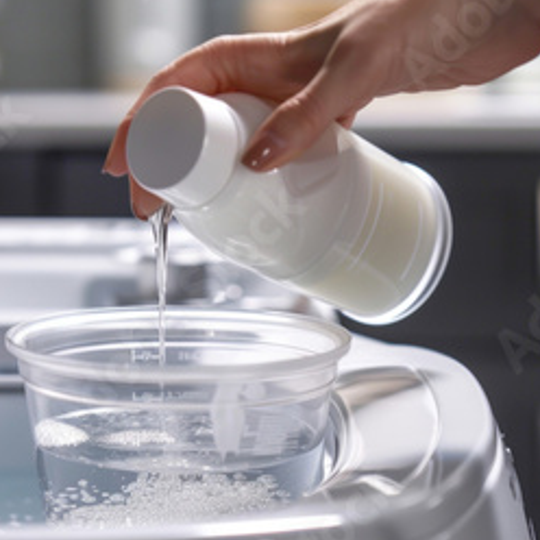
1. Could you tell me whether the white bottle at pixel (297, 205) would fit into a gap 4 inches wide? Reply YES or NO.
YES
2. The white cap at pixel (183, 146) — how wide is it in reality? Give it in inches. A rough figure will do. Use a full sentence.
The span of the white cap at pixel (183, 146) from edge to edge is 2 inches.
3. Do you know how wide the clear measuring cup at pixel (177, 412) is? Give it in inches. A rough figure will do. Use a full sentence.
The clear measuring cup at pixel (177, 412) is roughly 4 inches across.
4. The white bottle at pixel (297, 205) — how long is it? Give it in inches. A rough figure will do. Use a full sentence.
The object referred to as the white bottle at pixel (297, 205) is roughly 6 inches long.
